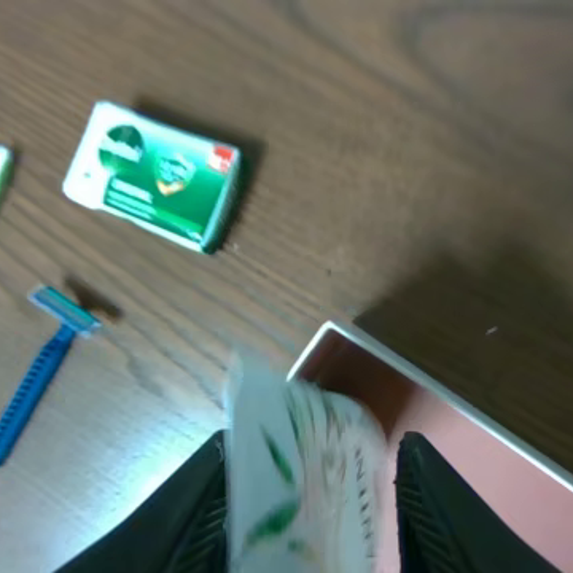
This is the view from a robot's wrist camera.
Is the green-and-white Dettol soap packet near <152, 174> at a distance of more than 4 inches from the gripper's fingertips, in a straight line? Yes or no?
yes

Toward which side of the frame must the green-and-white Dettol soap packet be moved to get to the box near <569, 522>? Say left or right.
right

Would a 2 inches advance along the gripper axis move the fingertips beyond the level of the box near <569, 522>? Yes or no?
no

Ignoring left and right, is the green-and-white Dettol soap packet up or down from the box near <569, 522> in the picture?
up

